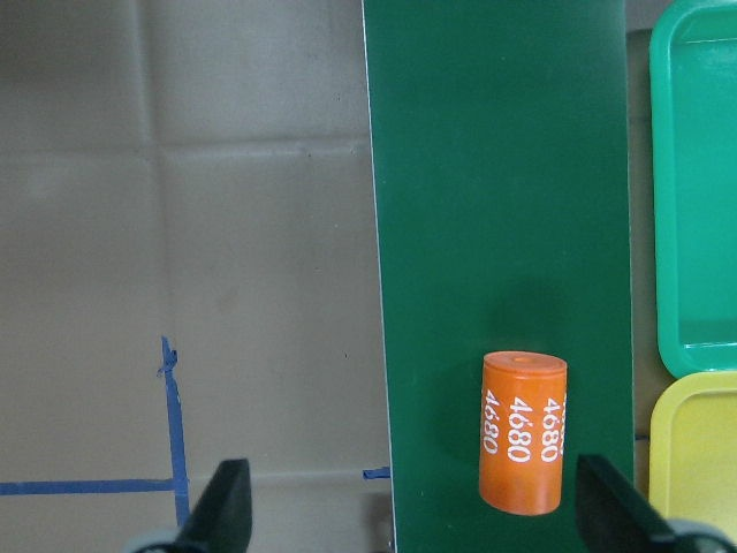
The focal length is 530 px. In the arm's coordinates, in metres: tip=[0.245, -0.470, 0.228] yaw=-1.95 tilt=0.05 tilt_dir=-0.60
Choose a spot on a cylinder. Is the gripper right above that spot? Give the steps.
Cylinder: pixel (523, 388)
Spot straight below the gripper: (389, 363)
Gap right in the picture ≈ 0.067 m
Gap up in the picture ≈ -0.006 m
Picture right, in the arm's axes = (cos(yaw), sin(yaw)) = (cos(-1.95), sin(-1.95)) = (-0.370, -0.929)
Picture up, in the arm's axes = (-sin(yaw), cos(yaw)) = (0.929, -0.370)
Move = gap right × picture right + gap up × picture up = 0.067 × (-0.370, -0.929) + (-0.006) × (0.929, -0.370) = (-0.030, -0.060) m
New position = tip + move = (0.245, -0.470) + (-0.030, -0.060) = (0.215, -0.530) m
Length of the move = √((-0.030)² + (-0.060)²) = 0.067 m
Lined up (within 0.02 m)? 0.067 ≥ 0.02, so no
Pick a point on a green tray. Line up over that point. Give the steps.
Green tray: pixel (694, 35)
Spot straight below the gripper: (389, 363)
Gap right in the picture ≈ 0.216 m
Gap up in the picture ≈ 0.210 m
Picture right, in the arm's axes = (cos(yaw), sin(yaw)) = (cos(-1.95), sin(-1.95)) = (-0.370, -0.929)
Picture up, in the arm's axes = (-sin(yaw), cos(yaw)) = (0.929, -0.370)
Move = gap right × picture right + gap up × picture up = 0.216 × (-0.370, -0.929) + 0.210 × (0.929, -0.370) = (0.115, -0.278) m
New position = tip + move = (0.245, -0.470) + (0.115, -0.278) = (0.360, -0.748) m
Length of the move = √(0.115² + (-0.278)²) = 0.301 m
Lined up already (within 0.02 m)? 0.301 ≥ 0.02, so no
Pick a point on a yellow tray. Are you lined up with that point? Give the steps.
Yellow tray: pixel (694, 415)
Spot straight below the gripper: (389, 363)
Gap right in the picture ≈ 0.227 m
Gap up in the picture ≈ -0.059 m
Picture right, in the arm's axes = (cos(yaw), sin(yaw)) = (cos(-1.95), sin(-1.95)) = (-0.370, -0.929)
Picture up, in the arm's axes = (-sin(yaw), cos(yaw)) = (0.929, -0.370)
Move = gap right × picture right + gap up × picture up = 0.227 × (-0.370, -0.929) + (-0.059) × (0.929, -0.370) = (-0.139, -0.189) m
New position = tip + move = (0.245, -0.470) + (-0.139, -0.189) = (0.106, -0.659) m
Length of the move = √((-0.139)² + (-0.189)²) = 0.235 m
Lined up (within 0.02 m)? 0.235 ≥ 0.02, so no
